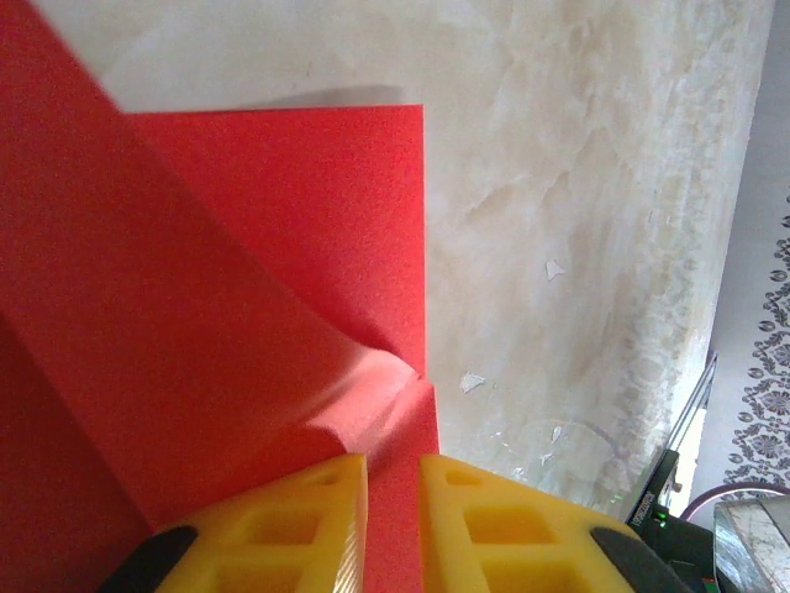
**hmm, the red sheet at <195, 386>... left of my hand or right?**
Left

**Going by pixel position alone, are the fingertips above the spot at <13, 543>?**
Yes

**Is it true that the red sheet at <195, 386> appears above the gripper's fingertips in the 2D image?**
Yes

